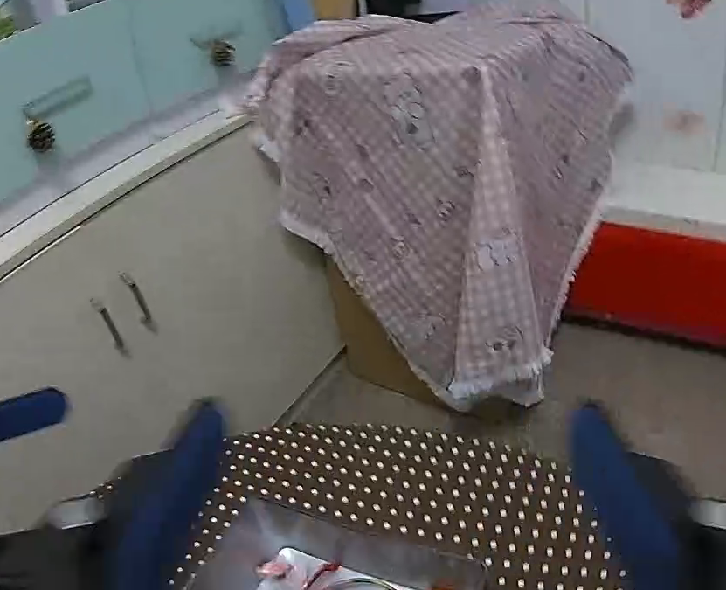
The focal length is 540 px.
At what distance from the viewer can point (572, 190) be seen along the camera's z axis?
1.124m

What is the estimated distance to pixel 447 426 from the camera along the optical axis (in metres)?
1.249

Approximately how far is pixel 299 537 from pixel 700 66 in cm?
143.2

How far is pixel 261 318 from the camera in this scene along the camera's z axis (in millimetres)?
1145

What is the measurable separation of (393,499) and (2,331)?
2.099ft

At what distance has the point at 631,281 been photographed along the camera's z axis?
1.229m

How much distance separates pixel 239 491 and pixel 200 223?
667 millimetres

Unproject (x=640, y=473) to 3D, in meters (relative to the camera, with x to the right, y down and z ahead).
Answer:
(0.054, 0.036, 0.092)

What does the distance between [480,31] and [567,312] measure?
78.2 cm

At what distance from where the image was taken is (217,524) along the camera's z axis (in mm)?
356

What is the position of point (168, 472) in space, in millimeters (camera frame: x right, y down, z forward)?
(-40, 36, 100)

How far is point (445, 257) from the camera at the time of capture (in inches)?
38.37

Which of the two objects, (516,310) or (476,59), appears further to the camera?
(516,310)

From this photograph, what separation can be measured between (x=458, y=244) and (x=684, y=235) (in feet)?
2.046

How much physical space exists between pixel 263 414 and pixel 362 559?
97.9 centimetres

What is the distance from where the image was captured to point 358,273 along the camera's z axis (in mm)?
1143

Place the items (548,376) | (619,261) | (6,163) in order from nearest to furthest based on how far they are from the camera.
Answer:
(6,163), (619,261), (548,376)

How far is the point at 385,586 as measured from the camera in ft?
0.963

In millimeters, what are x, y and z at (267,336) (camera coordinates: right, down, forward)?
(-210, 91, 1177)

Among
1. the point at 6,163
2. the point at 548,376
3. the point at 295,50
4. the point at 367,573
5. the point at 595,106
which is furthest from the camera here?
the point at 548,376

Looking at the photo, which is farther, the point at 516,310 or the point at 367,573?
the point at 516,310

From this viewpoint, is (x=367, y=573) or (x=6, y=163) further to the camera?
(x=6, y=163)

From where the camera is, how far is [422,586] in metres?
0.282
